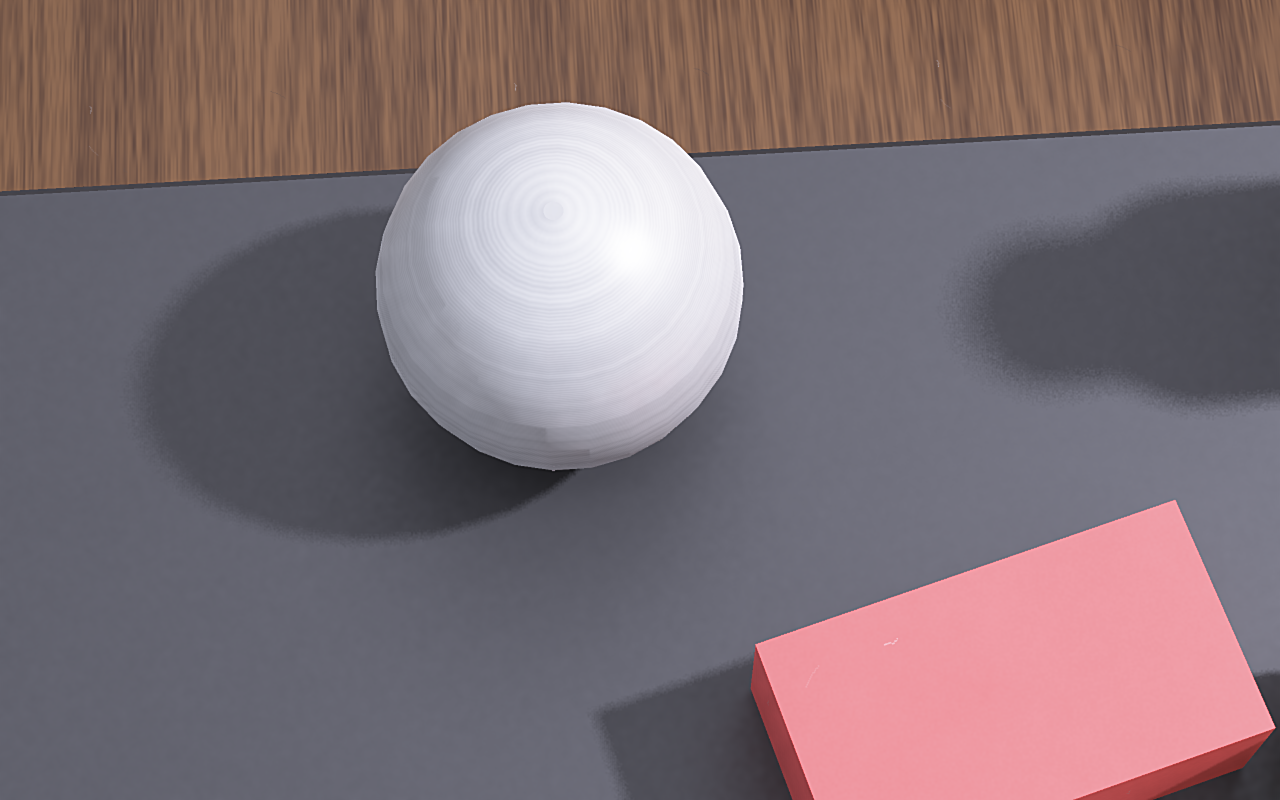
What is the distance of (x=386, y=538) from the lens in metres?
0.544

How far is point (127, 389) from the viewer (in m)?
0.555

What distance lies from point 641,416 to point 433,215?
5.1 cm

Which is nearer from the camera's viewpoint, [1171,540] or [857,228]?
[1171,540]

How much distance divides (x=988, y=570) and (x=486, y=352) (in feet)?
0.317

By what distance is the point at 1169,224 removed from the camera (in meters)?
0.565

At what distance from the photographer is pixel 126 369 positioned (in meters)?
0.556

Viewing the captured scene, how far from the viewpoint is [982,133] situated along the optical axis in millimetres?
1505

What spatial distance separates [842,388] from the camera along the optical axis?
554 millimetres

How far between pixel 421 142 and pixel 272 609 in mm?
983

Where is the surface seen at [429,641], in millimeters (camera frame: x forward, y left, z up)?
(537, 39, -45)

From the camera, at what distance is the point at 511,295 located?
49.3 cm

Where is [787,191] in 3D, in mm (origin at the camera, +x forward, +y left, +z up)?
(568, -29, 41)

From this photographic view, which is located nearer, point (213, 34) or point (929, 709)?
point (929, 709)

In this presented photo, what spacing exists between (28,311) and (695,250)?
0.141 m

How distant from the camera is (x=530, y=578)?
541mm

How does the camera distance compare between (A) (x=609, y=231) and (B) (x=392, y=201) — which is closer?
(A) (x=609, y=231)
